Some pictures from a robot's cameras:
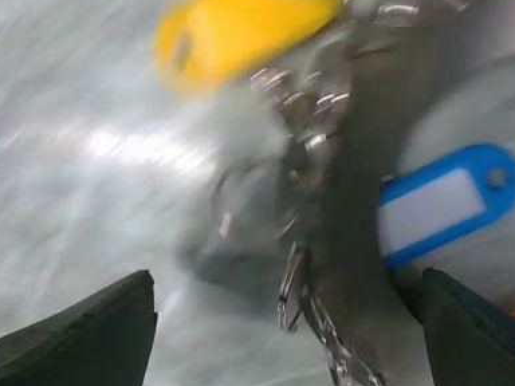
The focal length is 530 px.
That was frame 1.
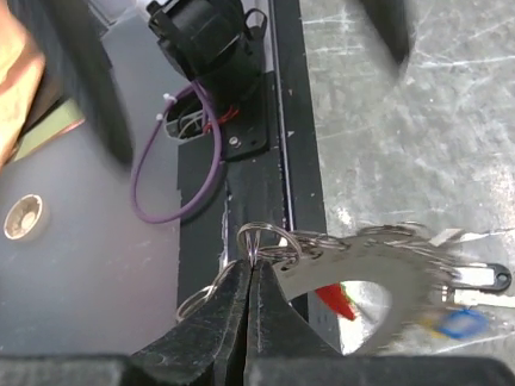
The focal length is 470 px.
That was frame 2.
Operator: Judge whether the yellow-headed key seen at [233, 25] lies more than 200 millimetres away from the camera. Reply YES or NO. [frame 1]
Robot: NO
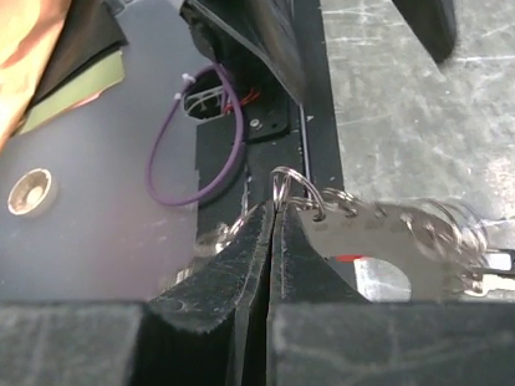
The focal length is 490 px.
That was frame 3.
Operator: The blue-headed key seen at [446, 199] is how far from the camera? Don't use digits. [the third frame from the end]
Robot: one hundred thirty-two millimetres
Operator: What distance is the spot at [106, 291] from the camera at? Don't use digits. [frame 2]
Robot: five hundred two millimetres
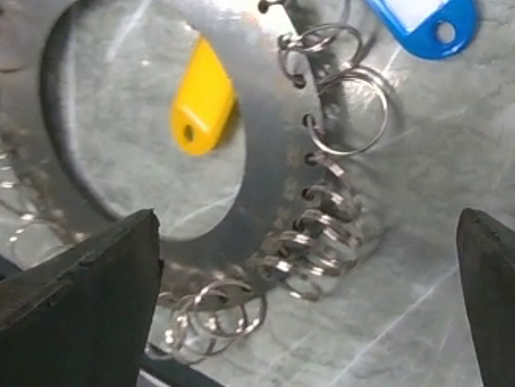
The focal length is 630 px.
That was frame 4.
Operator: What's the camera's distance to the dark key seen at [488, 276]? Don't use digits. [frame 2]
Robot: three hundred forty-four millimetres
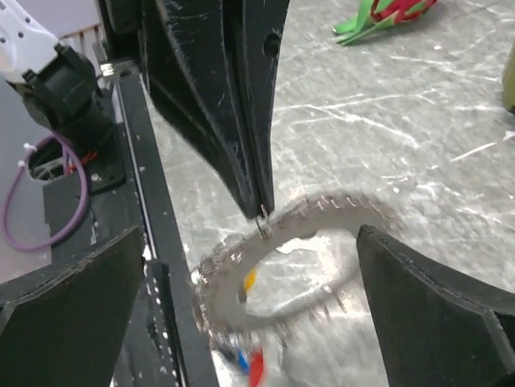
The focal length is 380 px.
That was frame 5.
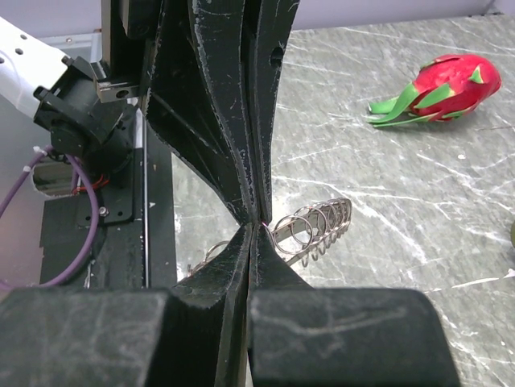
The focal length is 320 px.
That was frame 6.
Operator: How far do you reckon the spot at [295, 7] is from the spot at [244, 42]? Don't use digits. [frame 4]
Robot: eighteen millimetres
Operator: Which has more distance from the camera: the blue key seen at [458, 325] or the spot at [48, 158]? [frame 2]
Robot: the spot at [48, 158]
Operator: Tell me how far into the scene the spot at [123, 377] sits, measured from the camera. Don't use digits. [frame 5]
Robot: three hundred seventy-nine millimetres
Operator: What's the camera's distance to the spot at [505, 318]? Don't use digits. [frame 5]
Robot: sixty-one millimetres
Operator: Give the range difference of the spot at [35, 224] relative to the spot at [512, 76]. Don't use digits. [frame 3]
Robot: one hundred sixty-five millimetres
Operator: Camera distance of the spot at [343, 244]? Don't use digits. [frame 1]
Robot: one hundred forty-four millimetres
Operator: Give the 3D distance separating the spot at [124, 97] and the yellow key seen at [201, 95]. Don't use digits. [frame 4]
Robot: thirty-seven millimetres
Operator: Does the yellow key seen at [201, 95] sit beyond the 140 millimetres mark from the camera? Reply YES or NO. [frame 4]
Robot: YES
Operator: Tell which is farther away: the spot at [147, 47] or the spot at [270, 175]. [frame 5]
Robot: the spot at [270, 175]
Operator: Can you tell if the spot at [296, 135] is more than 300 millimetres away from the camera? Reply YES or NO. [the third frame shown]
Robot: YES
